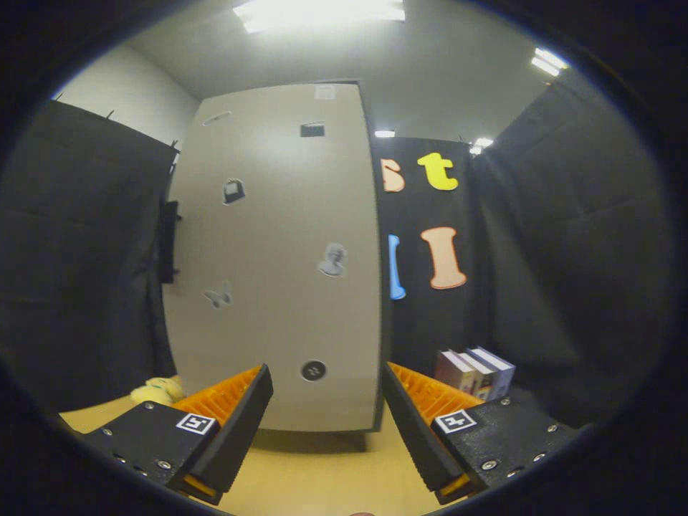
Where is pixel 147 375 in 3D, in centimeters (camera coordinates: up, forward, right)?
(-57.7, 61.7, -84.7)

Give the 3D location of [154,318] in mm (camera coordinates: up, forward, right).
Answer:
(-302, 763, -844)

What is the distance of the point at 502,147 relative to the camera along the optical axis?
0.84m

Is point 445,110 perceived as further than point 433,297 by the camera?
Yes

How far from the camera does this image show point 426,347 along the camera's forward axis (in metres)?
0.91

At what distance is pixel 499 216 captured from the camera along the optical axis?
35.37 inches

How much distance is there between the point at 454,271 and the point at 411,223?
1.030ft

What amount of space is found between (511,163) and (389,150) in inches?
25.54

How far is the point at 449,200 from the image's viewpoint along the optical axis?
1028 millimetres

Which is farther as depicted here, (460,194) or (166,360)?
(460,194)

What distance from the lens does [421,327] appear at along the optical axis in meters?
0.94

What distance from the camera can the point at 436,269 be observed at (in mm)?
975

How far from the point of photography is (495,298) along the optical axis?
84.9cm

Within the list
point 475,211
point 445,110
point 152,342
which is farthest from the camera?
point 445,110

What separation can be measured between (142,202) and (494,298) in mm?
1688

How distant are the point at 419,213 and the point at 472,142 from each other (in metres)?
0.68

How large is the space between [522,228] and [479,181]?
0.39m

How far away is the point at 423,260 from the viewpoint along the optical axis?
99.3 cm

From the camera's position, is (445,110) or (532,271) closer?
(532,271)

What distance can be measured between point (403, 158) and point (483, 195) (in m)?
0.46

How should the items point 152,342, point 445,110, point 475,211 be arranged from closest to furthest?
point 152,342
point 475,211
point 445,110

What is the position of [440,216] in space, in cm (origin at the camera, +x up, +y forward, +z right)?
(22.3, 102.0, 45.1)

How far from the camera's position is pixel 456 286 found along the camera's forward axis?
942 mm
